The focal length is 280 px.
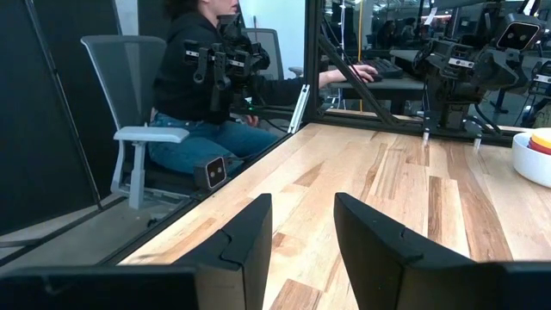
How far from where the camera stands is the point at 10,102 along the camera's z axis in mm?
1168

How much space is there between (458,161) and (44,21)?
1.65 metres

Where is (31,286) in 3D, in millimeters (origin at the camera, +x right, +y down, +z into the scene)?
(-31, 16, 35)

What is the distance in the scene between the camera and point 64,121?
1.33 m

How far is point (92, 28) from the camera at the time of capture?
1387 millimetres

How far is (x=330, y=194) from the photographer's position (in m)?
0.45

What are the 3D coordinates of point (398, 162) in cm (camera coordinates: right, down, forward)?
(23.9, 1.1, 56.2)

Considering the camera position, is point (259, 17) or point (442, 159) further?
point (259, 17)

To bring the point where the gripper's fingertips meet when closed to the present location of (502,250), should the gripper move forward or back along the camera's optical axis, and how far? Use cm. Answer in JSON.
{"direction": "forward", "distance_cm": 22.2}

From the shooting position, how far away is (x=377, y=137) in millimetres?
697

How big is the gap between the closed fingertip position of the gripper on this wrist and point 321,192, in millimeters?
358

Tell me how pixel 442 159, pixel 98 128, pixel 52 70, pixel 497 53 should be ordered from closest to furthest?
pixel 497 53
pixel 442 159
pixel 52 70
pixel 98 128

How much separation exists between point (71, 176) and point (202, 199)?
133.6 cm

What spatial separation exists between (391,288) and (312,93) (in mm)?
760

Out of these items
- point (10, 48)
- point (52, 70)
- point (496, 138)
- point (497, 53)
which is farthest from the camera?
point (52, 70)

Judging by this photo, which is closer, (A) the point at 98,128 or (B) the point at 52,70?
(B) the point at 52,70

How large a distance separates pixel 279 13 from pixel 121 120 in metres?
2.13

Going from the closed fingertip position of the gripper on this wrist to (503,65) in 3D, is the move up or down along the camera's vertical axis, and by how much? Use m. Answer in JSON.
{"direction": "up", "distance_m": 0.164}

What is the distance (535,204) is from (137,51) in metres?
1.06

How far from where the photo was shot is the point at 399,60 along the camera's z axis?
134.3cm

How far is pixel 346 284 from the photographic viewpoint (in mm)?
290

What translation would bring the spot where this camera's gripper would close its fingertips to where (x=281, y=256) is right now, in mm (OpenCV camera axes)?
(-8, 98, 220)

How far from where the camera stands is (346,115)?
0.82 metres

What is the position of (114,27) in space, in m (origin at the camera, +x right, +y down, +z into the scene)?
(-0.883, -0.692, 1.479)

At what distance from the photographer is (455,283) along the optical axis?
4.4 cm

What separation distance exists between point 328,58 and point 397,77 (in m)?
0.52

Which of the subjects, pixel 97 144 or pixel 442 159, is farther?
pixel 97 144
